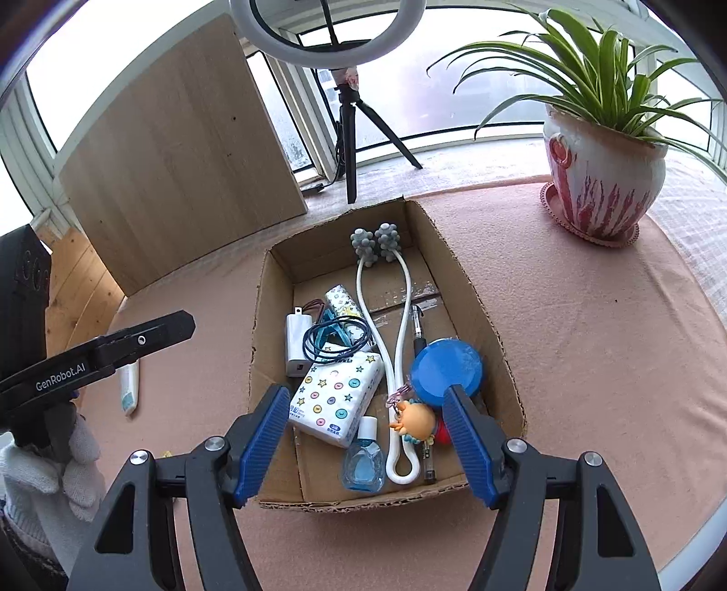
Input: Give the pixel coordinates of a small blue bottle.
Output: (362, 464)
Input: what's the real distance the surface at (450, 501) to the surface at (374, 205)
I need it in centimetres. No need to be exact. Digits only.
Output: 27
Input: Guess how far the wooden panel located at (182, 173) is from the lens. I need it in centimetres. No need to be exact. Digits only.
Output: 37
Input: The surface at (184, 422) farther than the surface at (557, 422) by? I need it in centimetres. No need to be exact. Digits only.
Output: 10
